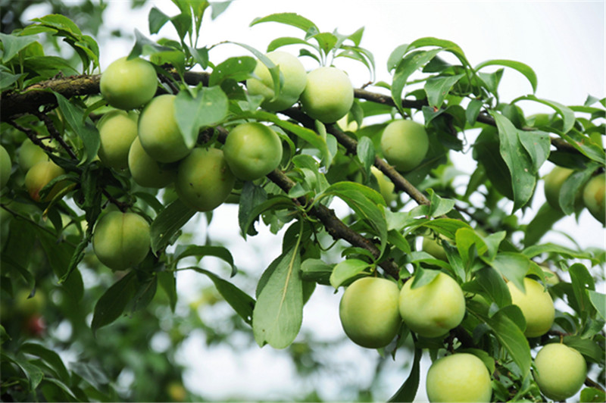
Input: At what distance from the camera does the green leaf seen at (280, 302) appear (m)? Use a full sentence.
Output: The range from the camera to the green leaf seen at (280, 302) is 0.566 meters.
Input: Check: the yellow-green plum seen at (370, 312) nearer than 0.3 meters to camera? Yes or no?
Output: no
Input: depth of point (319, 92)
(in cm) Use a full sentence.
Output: Point (319, 92) lies at roughly 60.4 centimeters from the camera.
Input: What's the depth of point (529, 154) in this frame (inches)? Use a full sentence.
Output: Point (529, 154) sits 24.4 inches from the camera.
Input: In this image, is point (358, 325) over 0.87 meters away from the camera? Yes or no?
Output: no
